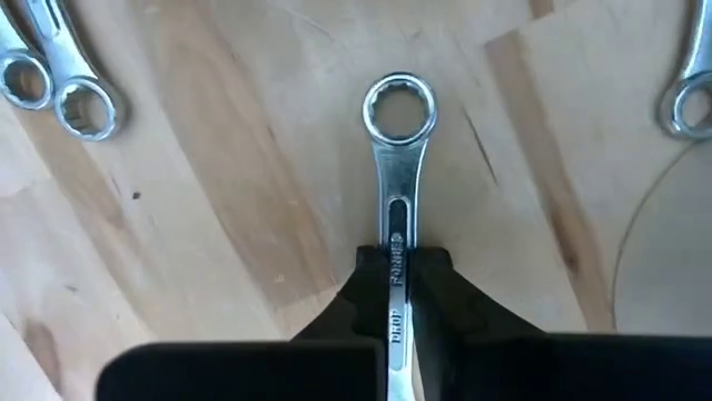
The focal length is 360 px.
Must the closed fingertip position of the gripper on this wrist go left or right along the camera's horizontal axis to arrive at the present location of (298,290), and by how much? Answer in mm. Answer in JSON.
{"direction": "left", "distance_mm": 26}

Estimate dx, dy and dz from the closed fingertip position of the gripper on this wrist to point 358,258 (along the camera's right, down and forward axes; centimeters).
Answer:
(-1.1, -0.5, -2.5)

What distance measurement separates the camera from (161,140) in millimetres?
77

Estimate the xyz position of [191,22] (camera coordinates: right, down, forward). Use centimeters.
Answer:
(-3.4, -3.5, 7.0)

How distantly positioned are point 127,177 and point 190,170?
15 mm

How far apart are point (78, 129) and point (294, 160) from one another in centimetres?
4.6

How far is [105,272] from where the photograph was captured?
0.280 ft

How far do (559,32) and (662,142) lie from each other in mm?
31

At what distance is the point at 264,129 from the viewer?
0.07 meters

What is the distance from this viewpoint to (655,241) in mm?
78

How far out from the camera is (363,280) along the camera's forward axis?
7.8cm

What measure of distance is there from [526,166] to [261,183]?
5.6 centimetres

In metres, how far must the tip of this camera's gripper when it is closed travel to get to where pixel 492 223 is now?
0.04

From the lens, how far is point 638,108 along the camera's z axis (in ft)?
0.23

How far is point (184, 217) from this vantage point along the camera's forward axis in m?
0.08

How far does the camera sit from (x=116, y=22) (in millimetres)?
71

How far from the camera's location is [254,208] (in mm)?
80

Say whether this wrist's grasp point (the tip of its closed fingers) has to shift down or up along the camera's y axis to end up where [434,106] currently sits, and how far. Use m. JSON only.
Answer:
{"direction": "up", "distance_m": 0.038}

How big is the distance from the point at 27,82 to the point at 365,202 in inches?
3.06

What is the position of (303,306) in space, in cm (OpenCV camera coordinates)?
(-1.4, 2.5, 8.6)

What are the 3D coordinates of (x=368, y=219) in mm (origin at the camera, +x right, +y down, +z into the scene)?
(1, 4, 81)
